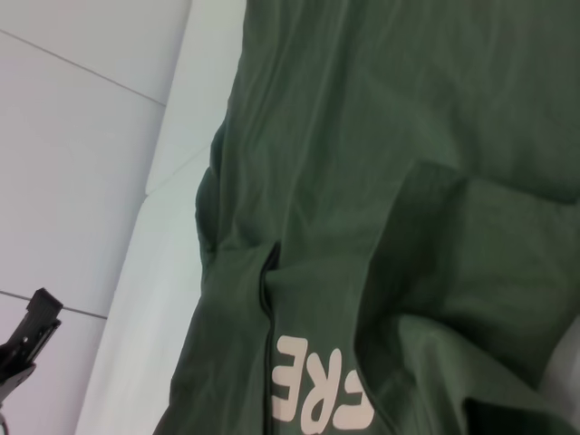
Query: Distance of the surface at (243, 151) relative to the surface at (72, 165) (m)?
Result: They're about 0.47 m apart.
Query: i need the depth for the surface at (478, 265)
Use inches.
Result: Close to 10 in.
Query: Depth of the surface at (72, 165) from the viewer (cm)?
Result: It's 93 cm away.
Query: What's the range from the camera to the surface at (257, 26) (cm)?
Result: Around 68 cm.
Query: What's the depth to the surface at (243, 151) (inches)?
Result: It's about 23 in away.
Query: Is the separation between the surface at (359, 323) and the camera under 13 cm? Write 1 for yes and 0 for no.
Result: 0
